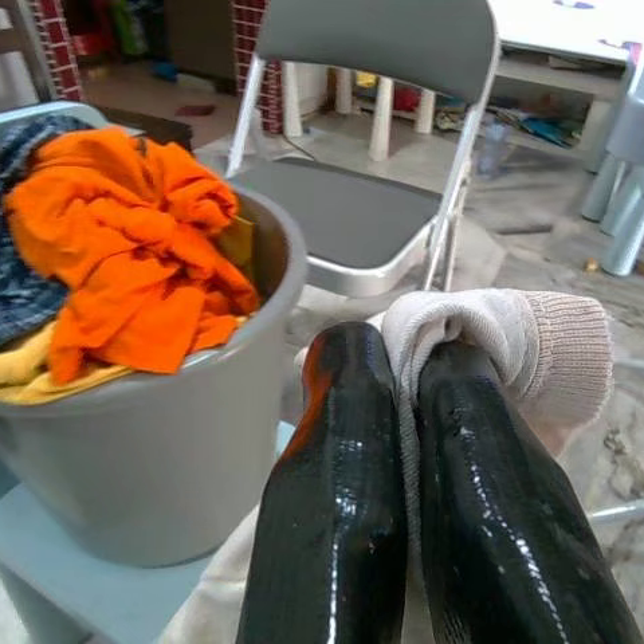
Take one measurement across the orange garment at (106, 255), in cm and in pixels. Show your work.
Actual size ≈ 13.4 cm
Edge pixels: (37, 271), (222, 231)
Size in the image = √((222 - 37)² + (271 - 231)²) = 189 px
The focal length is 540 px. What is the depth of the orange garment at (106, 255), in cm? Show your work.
Depth = focal length × actual size / size in the image = 540 × 13.4 / 189 = 38.3 cm
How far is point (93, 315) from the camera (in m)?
0.338
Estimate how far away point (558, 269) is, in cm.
151.6
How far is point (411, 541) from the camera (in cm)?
7.4
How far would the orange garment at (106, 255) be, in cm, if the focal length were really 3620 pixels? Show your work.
Depth = focal length × actual size / size in the image = 3620 × 13.4 / 189 = 256.7 cm
